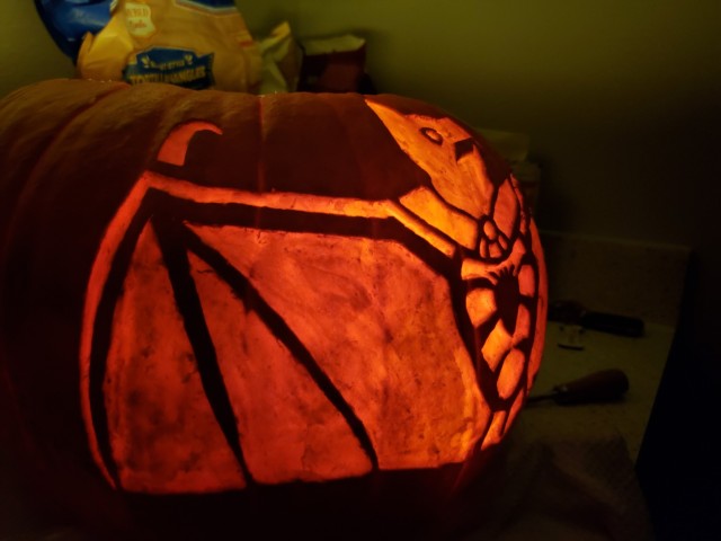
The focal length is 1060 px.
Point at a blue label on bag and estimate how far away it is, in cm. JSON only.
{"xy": [171, 68], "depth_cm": 111.0}
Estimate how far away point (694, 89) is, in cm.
116.7
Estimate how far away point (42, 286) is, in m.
0.76
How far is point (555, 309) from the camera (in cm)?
124.7
